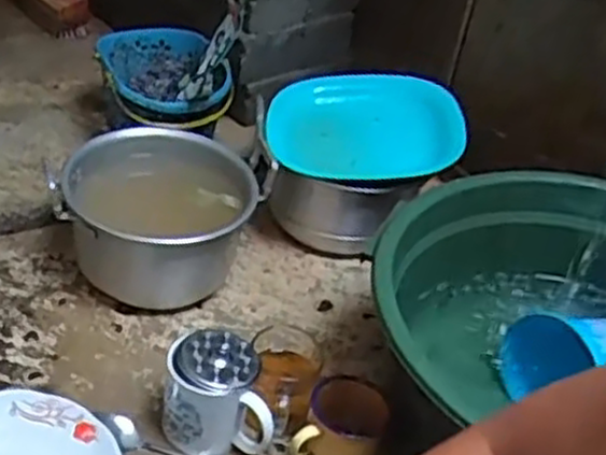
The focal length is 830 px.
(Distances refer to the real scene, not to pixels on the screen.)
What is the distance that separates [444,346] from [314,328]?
0.506 ft

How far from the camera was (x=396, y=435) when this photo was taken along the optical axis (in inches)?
31.84

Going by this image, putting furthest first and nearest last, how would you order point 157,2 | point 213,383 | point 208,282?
point 157,2, point 208,282, point 213,383

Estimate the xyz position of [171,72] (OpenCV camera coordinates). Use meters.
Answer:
(-0.186, -0.217, 1.169)

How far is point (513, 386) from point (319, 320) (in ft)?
0.744

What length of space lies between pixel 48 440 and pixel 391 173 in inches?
18.55

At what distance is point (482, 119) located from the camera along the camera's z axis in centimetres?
110.9

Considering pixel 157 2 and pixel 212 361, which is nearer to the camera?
pixel 212 361

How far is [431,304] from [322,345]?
123 mm

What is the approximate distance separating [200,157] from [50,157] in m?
0.252

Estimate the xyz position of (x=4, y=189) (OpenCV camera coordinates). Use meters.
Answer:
(-0.377, -0.049, 1.020)

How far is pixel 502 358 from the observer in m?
0.853

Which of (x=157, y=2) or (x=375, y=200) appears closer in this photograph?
(x=375, y=200)

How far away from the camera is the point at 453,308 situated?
3.009 ft

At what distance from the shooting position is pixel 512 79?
106.7cm

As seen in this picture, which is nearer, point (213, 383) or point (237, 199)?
point (213, 383)

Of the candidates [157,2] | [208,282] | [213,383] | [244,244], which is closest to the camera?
[213,383]

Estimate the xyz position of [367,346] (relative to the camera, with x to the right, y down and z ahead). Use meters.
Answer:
(0.069, 0.132, 0.934)

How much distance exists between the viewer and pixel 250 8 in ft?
3.687

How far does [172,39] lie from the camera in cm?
117.8

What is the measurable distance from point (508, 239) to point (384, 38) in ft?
1.207

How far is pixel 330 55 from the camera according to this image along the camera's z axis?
123.4 cm

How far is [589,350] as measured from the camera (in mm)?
821
